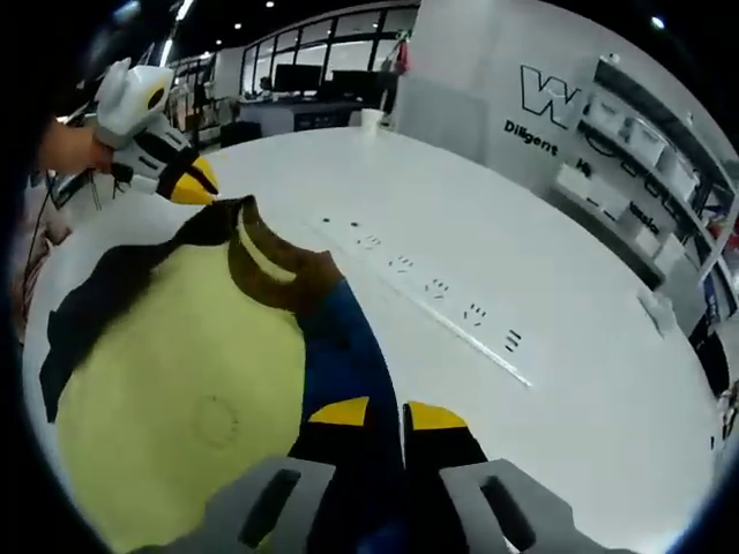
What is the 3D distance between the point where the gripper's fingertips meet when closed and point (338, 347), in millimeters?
50

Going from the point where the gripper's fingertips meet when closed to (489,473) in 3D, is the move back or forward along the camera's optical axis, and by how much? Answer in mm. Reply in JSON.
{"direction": "back", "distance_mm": 79}

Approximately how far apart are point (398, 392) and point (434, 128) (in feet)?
3.323

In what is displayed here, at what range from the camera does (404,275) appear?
224 mm

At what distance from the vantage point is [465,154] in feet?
2.973

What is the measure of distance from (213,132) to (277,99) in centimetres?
210.9

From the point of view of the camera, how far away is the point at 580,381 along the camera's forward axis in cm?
16.8

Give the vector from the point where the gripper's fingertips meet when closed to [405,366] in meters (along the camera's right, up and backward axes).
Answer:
(0.004, 0.002, -0.034)

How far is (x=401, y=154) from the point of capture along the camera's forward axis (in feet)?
1.719

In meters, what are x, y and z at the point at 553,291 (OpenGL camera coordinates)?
(0.216, -0.004, -0.256)

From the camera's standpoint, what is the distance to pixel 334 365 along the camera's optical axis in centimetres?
14.5

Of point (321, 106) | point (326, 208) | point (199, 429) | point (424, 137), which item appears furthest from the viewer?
point (321, 106)

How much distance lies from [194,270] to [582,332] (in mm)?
417

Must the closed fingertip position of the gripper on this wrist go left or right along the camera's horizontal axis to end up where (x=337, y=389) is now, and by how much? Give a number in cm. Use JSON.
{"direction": "left", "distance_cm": 3.8}

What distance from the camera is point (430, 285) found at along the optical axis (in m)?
0.221

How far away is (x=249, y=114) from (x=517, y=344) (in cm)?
278.0

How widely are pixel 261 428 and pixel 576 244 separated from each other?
59.0 cm

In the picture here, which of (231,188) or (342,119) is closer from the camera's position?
(231,188)

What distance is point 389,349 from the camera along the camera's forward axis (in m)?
0.169

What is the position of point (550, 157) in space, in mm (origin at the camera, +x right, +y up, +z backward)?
(1470, 1160, -1553)

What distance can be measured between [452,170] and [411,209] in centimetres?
28.3

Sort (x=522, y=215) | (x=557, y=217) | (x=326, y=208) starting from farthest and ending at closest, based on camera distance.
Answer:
(x=557, y=217), (x=522, y=215), (x=326, y=208)

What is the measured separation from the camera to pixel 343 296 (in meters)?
0.182

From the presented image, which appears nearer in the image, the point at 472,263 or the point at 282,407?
the point at 282,407

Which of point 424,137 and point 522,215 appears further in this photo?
point 424,137

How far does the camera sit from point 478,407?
146 mm

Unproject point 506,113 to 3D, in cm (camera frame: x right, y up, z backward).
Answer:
(110.6, 158.3, -157.5)
